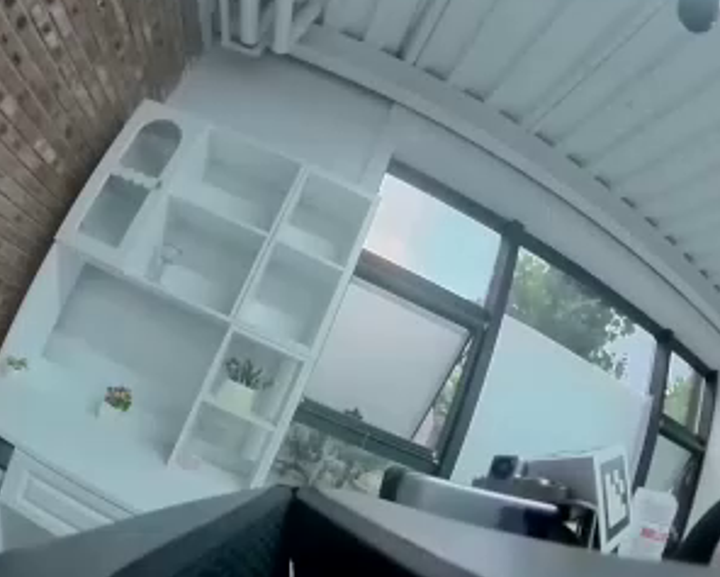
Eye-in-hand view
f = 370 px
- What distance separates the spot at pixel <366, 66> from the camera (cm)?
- Estimated at 179.5 cm.
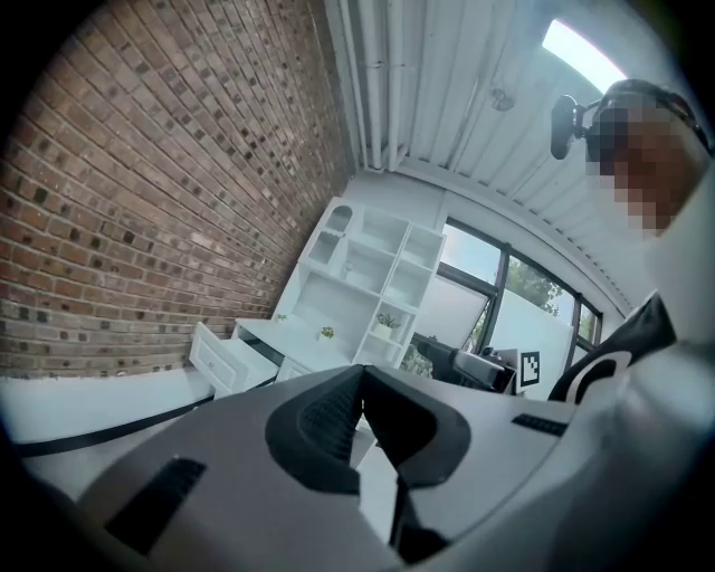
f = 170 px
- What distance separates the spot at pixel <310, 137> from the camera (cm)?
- Estimated at 91.2 cm.
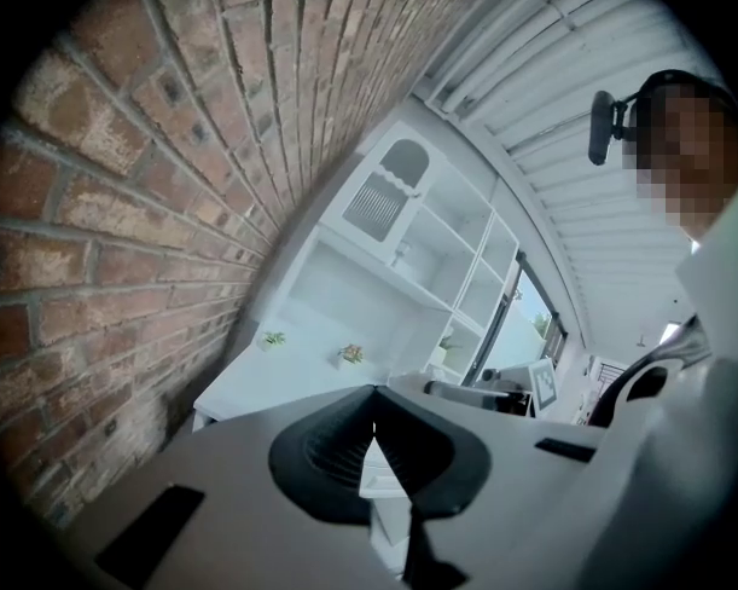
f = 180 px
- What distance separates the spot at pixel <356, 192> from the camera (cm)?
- Estimated at 63.4 cm.
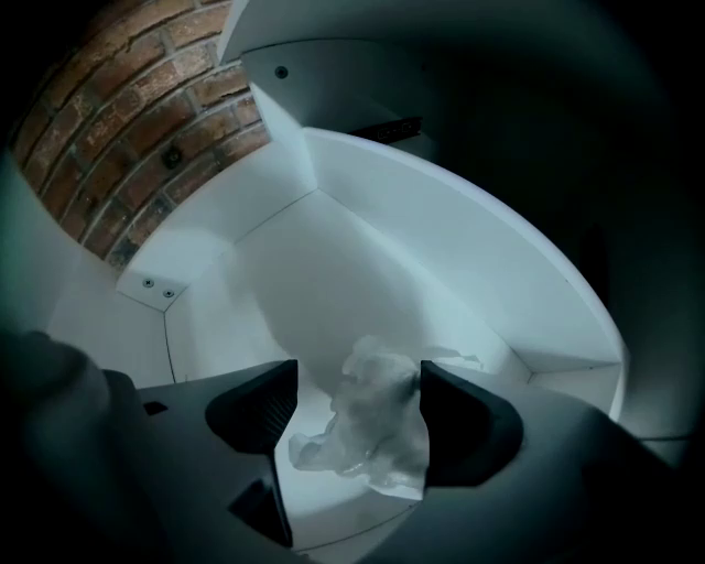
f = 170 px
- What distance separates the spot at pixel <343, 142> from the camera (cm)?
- Estimated at 11.7 cm.
